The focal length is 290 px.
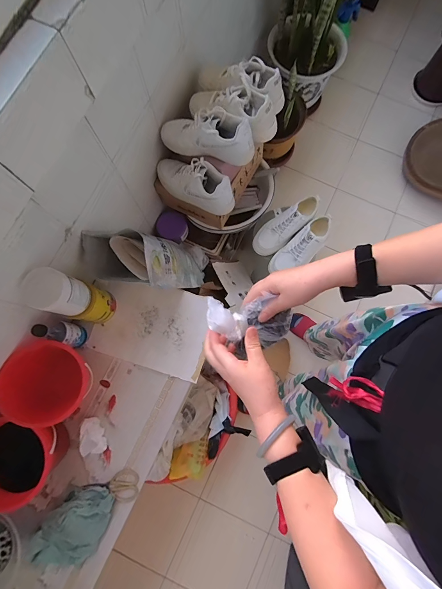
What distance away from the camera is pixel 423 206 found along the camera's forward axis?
4.591ft

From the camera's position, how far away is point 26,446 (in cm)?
87.4

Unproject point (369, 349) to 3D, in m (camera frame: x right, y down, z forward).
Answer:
(0.202, 0.076, 0.386)

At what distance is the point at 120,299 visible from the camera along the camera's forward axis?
2.800 feet

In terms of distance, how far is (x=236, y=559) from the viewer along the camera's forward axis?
3.434 ft

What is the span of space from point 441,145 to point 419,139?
0.366 feet

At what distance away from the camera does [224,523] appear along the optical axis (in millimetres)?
1076

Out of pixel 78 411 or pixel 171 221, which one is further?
pixel 171 221

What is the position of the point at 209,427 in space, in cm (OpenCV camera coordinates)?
(-4.1, 45.9, 97.7)

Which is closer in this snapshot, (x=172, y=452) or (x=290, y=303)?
(x=290, y=303)

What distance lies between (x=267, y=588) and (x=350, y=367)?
114.8 centimetres

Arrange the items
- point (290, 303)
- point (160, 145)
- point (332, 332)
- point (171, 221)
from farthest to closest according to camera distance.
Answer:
point (171, 221)
point (160, 145)
point (332, 332)
point (290, 303)

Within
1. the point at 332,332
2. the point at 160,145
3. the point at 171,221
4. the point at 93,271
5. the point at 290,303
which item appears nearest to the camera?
the point at 290,303

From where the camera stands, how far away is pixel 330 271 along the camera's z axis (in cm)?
39.4

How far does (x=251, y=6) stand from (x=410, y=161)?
0.987 meters

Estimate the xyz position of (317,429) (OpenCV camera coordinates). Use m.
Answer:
(0.186, 0.262, 0.548)

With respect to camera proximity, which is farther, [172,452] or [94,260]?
[172,452]

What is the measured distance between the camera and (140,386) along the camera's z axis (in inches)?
31.77

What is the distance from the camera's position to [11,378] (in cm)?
65.9

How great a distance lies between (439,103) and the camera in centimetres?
163.4

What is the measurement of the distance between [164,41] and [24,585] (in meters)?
1.459

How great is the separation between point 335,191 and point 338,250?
29.6 centimetres

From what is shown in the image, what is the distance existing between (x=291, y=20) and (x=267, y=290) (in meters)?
1.440
